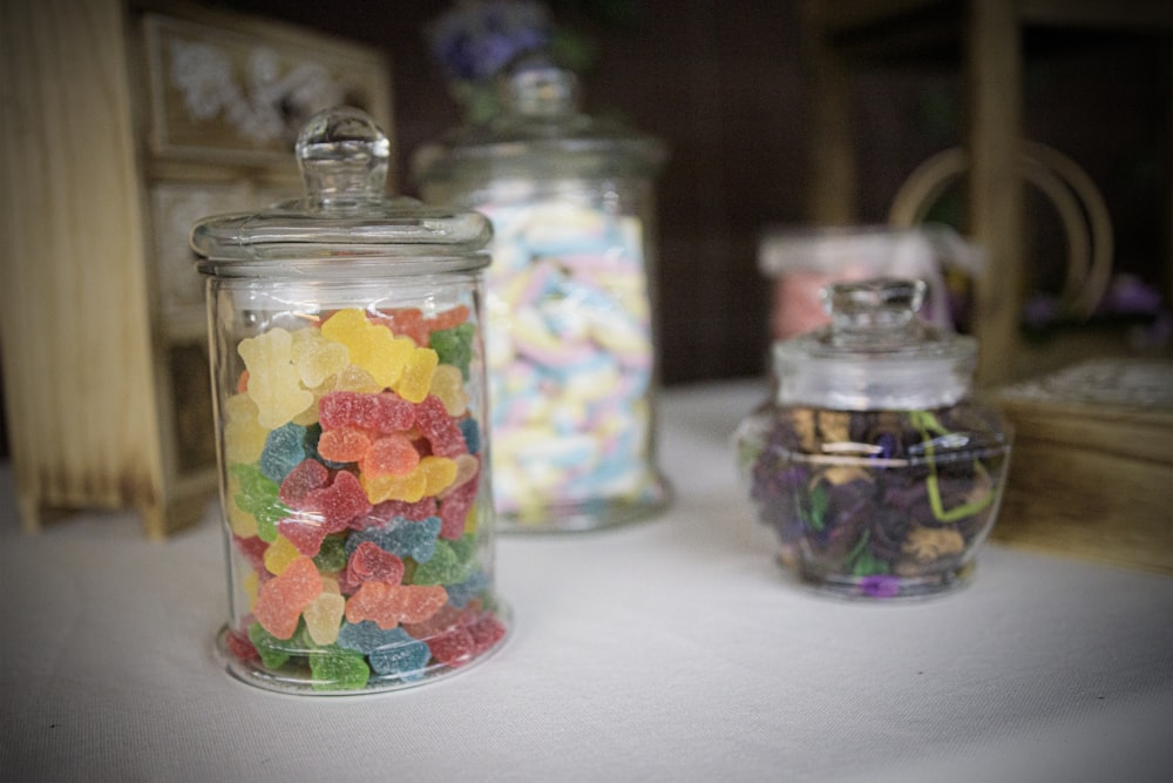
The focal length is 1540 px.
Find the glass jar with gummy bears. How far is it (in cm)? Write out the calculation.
Location: (351, 427)
Edges: (337, 113), (365, 690)
Size in the image = sqrt((365 - 337)^2 + (690 - 113)^2) = 578 px
Real size: about 19.9 cm
Distance = focal length * real size / size in the image = 1540 * 19.9 / 578 = 53.0 cm
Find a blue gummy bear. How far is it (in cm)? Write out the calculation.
Location: (401, 538)
Edges: (347, 539), (438, 537)
Size in the image = sqrt((438 - 347)^2 + (539 - 537)^2) = 91 px
Real size: about 3.1 cm
Distance = focal length * real size / size in the image = 1540 * 3.1 / 91 = 52.5 cm
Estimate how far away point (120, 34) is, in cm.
68.3
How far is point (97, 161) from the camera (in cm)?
70.1
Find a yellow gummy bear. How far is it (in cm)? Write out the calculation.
Location: (273, 377)
Edges: (263, 333), (284, 423)
Size in the image = sqrt((284 - 263)^2 + (423 - 333)^2) = 92 px
Real size: about 3.1 cm
Distance = focal length * real size / size in the image = 1540 * 3.1 / 92 = 51.9 cm
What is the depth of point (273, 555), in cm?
53.0
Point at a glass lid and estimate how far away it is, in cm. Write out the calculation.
Location: (341, 215)
Edges: (194, 227), (482, 215)
Size in the image = sqrt((482 - 194)^2 + (227 - 215)^2) = 288 px
Real size: about 10.0 cm
Distance = focal length * real size / size in the image = 1540 * 10.0 / 288 = 53.5 cm
